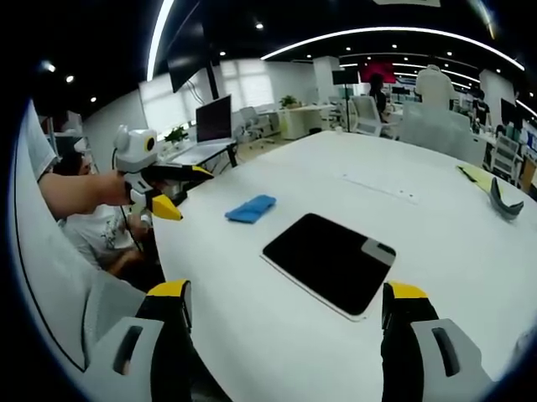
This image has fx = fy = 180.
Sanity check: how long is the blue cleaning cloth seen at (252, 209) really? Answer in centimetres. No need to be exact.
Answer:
12 cm
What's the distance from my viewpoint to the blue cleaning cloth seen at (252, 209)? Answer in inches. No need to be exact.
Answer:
18 in
